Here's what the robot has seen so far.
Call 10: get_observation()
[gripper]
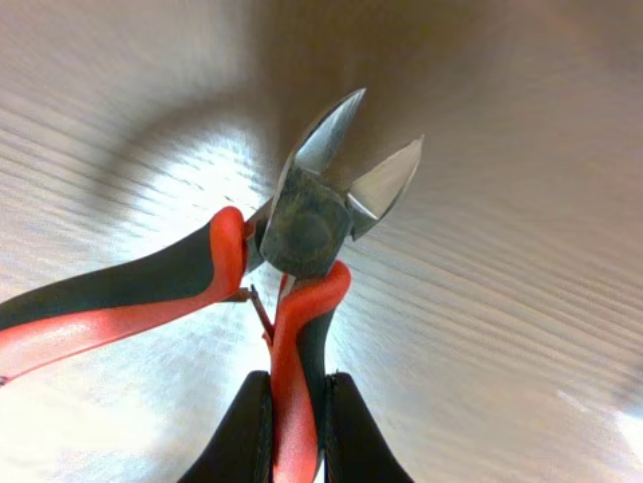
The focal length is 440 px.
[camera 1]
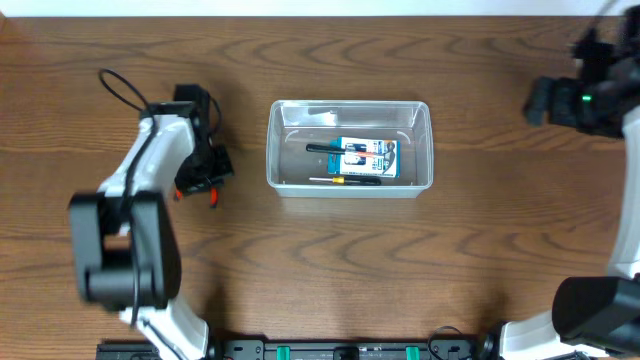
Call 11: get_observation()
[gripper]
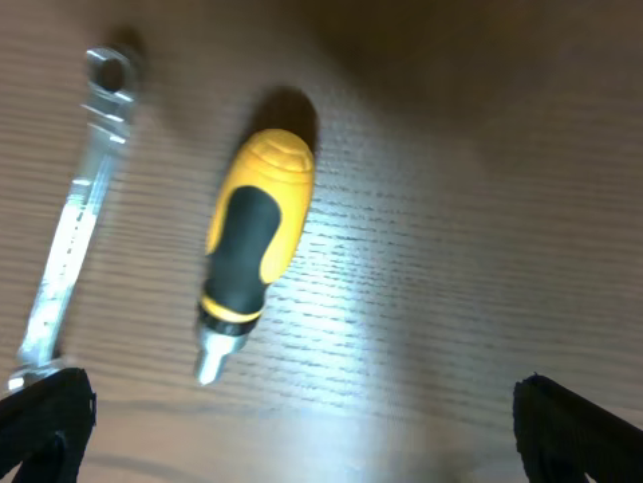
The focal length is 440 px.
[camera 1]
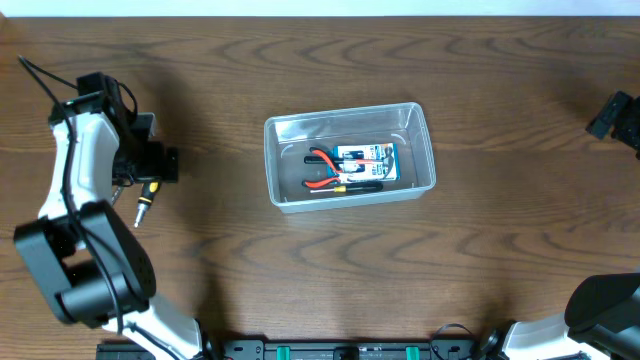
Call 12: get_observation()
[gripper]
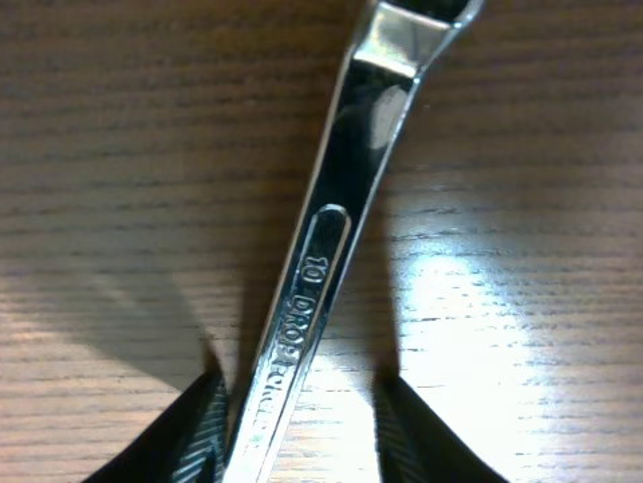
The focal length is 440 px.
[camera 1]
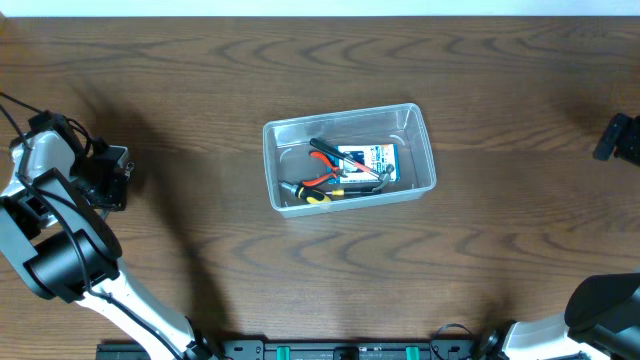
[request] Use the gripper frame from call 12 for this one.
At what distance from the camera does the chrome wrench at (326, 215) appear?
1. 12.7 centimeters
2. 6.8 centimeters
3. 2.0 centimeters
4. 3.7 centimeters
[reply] 2.
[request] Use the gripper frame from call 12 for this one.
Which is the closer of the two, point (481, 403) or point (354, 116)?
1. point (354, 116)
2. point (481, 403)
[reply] 1.
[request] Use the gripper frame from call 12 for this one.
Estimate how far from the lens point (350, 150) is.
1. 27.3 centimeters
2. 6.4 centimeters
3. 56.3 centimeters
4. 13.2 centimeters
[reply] 2.
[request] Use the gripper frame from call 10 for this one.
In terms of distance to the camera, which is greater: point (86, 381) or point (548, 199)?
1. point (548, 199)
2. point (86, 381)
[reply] 2.
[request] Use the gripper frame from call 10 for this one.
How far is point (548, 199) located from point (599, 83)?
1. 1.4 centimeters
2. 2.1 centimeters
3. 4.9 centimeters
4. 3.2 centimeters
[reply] 4.
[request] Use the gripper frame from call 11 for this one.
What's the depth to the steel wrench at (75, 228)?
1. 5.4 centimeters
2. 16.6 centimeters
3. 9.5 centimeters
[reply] 2.
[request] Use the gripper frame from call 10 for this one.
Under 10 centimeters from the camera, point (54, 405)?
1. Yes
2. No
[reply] 2.
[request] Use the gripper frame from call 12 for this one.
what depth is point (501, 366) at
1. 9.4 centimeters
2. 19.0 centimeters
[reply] 1.
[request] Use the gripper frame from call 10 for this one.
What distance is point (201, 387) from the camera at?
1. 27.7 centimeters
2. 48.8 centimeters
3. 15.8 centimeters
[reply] 3.
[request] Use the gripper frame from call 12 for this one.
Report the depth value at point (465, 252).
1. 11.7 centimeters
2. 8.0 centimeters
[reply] 2.
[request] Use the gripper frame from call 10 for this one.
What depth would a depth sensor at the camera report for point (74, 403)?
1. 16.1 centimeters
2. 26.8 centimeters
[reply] 1.
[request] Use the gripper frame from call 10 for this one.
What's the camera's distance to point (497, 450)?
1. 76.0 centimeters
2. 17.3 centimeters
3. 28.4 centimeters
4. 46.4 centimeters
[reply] 2.
